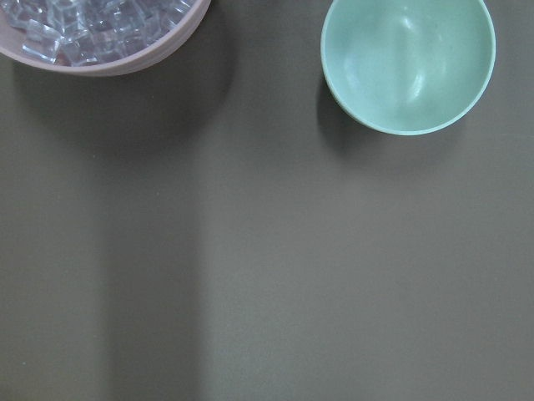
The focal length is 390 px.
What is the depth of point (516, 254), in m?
0.363
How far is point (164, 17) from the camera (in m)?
0.293
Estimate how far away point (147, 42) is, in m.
0.298
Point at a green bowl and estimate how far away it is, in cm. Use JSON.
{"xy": [407, 63], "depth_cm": 35.1}
